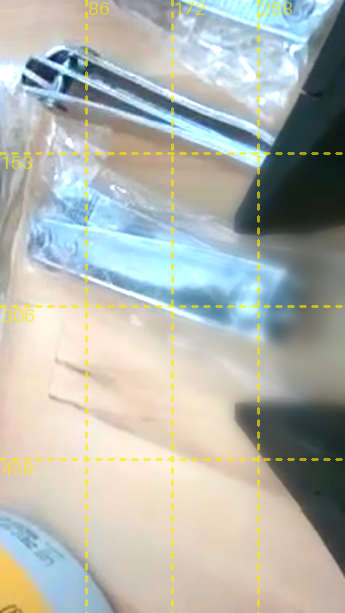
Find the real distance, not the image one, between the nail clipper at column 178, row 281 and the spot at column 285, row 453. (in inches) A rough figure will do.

~2 in.

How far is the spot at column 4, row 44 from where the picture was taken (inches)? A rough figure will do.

~6 in.

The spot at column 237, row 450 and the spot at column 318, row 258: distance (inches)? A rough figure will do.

~2 in.

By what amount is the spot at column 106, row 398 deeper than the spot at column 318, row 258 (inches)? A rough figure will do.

~1 in.

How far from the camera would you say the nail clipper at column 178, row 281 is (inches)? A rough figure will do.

~5 in.

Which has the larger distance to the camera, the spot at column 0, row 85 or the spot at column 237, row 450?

The spot at column 0, row 85.

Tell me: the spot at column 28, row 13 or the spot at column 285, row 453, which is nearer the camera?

The spot at column 285, row 453.

